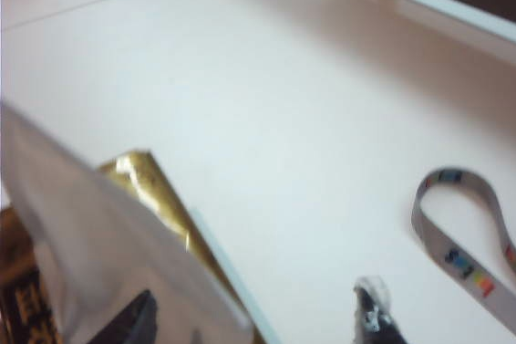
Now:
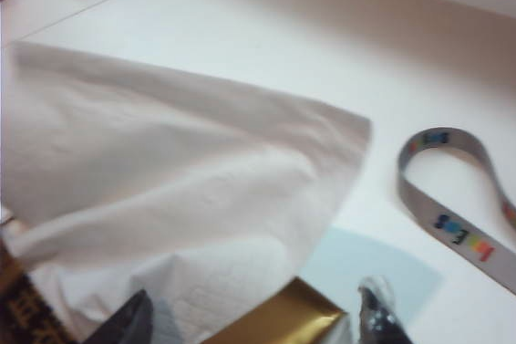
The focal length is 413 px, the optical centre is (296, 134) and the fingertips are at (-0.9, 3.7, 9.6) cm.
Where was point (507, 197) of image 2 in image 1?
[510, 240]
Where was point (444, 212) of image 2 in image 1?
[453, 247]
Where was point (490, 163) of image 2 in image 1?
[497, 207]
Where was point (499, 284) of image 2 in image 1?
[496, 319]
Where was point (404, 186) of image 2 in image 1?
[420, 218]
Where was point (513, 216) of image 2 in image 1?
[514, 259]
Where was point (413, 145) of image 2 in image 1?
[429, 180]
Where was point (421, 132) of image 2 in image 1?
[439, 170]
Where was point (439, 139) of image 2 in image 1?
[453, 178]
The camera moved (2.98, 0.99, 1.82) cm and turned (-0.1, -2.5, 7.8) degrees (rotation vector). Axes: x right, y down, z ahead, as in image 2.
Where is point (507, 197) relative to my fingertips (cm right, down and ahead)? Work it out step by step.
Match in image 1: (510, 240)
Lens distortion: small
With the camera's turn undone = (510, 240) rotated by (0.1, 2.5, -7.8) degrees = (546, 210)
Shift in x = 546 - 507 = 39 px
Pixels from centre = 546 - 296 = 250 px
Depth = (focal length × move right - pixels from centre × move ahead) / shift = (413 × 2.98 - 250 × 1.82) / 39 = (1230.74 - 455) / 39 = 775.74 / 39 = 19.9 cm
Right of the camera ≈ 10.0 cm
Down from the camera ≈ 3.0 cm
From the fingertips = (right, down, depth) - fingertips = (10.0, 3.0, 19.9) - (-0.9, 3.7, 9.6) = (10.9, -0.7, 10.3) cm
Would the fingertips close on that exact spot? no
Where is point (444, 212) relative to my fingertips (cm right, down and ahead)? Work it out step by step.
Match in image 1: (453, 247)
Lens distortion: small
With the camera's turn undone = (453, 247) rotated by (0.1, 2.5, -7.8) degrees = (488, 224)
Shift in x = 488 - 444 = 44 px
Pixels from centre = 488 - 296 = 192 px
Depth = (focal length × move right - pixels from centre × move ahead) / shift = (413 × 2.98 - 192 × 1.82) / 44 = (1230.74 - 349.44) / 44 = 881.3 / 44 = 20.0 cm
Right of the camera = (x - centre x) × depth / focal length = (444 - 296) × 20.0 / 413 = 7.2 cm
Down from the camera = (y - centre y) × depth / focal length = (212 - 134) × 20.0 / 413 = 3.8 cm
From the fingertips = (right, down, depth) - fingertips = (7.2, 3.8, 20.0) - (-0.9, 3.7, 9.6) = (8.1, 0.1, 10.4) cm
Would the fingertips close on that exact spot? no
